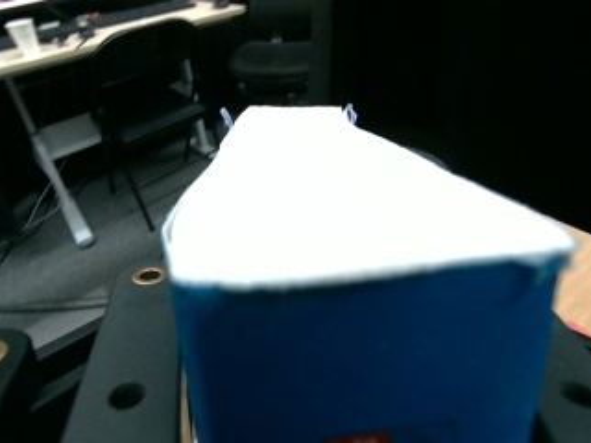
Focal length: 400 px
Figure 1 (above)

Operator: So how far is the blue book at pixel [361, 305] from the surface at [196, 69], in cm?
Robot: 199
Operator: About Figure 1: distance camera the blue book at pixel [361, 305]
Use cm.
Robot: 5
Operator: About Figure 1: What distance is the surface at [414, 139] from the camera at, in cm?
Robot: 153
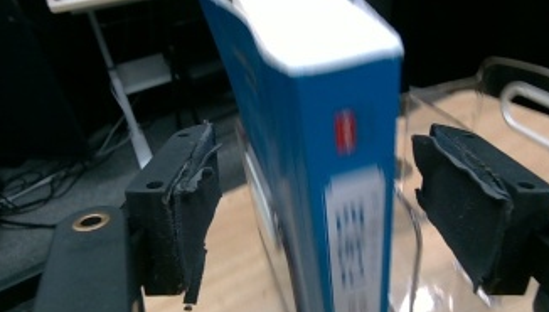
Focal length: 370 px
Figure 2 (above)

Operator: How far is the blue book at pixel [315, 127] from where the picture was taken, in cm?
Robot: 9
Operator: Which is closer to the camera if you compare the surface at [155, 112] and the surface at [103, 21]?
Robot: surface at [103, 21]
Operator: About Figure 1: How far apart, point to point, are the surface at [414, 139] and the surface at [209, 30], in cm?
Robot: 114
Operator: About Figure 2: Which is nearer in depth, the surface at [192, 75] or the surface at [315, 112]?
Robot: surface at [315, 112]
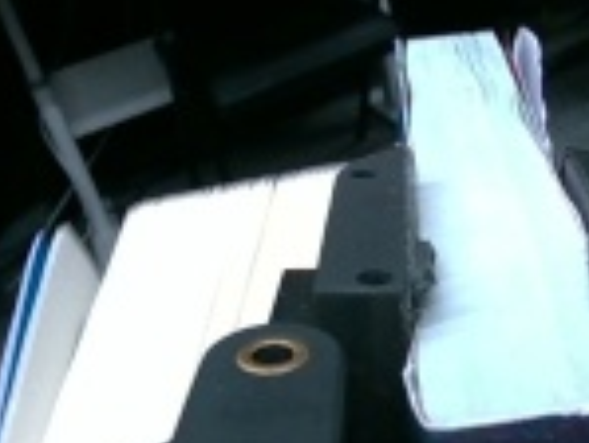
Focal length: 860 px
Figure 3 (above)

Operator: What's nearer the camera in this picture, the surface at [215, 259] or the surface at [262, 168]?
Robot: surface at [215, 259]
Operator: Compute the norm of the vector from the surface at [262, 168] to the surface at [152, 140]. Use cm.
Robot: 29
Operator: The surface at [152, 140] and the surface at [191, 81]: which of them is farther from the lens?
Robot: surface at [152, 140]
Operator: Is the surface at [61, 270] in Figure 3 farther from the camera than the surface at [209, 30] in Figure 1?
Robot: no
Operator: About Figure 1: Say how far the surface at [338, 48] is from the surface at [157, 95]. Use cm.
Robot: 82
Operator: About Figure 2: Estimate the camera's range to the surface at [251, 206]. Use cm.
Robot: 41
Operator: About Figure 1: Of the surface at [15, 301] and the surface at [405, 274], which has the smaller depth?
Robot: surface at [405, 274]
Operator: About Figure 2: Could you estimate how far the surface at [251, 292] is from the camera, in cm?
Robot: 32
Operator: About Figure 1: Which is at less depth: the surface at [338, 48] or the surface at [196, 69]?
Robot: surface at [338, 48]
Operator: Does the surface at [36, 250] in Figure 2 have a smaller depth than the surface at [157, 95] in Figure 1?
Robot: yes
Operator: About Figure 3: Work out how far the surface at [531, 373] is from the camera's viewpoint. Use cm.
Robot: 7
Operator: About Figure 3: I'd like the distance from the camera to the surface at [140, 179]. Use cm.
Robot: 208
